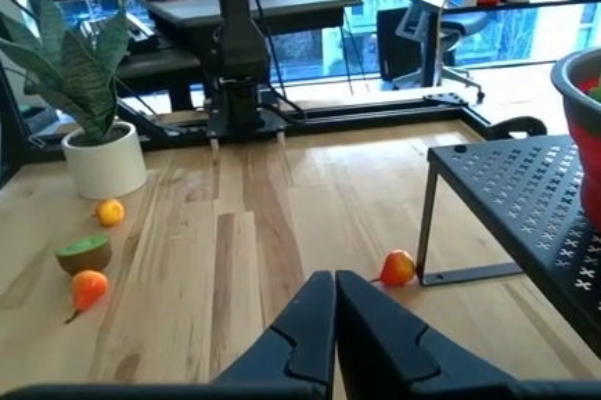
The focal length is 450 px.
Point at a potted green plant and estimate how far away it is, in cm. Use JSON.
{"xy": [68, 58], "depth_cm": 50.8}
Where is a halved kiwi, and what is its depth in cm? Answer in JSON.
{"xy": [86, 255], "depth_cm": 43.4}
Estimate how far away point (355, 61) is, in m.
3.551
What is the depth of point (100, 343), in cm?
38.0
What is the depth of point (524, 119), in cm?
64.5
